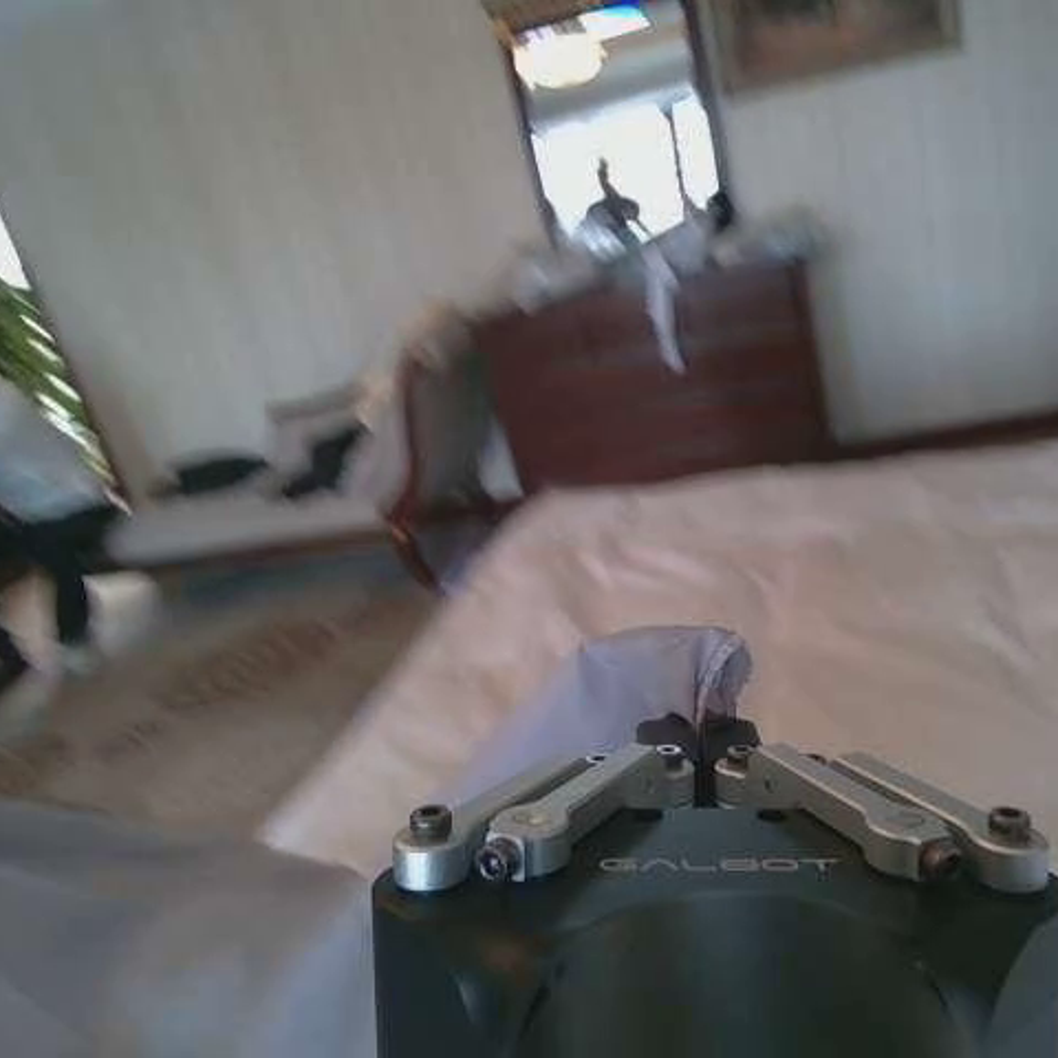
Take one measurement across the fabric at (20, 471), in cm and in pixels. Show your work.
Actual size: about 34.3 cm
Opposite edges: (0, 503), (51, 426)
Size in pixels = sqrt((51 - 0)^2 + (503 - 426)^2) = 92 px
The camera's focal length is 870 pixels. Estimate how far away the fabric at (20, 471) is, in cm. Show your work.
Depth = focal length * actual size / size in pixels = 870 * 34.3 / 92 = 324.4 cm
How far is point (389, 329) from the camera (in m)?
3.606
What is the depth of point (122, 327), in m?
3.812
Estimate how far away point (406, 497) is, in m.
3.046
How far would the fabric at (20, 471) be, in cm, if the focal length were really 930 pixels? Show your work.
Depth = focal length * actual size / size in pixels = 930 * 34.3 / 92 = 346.7 cm
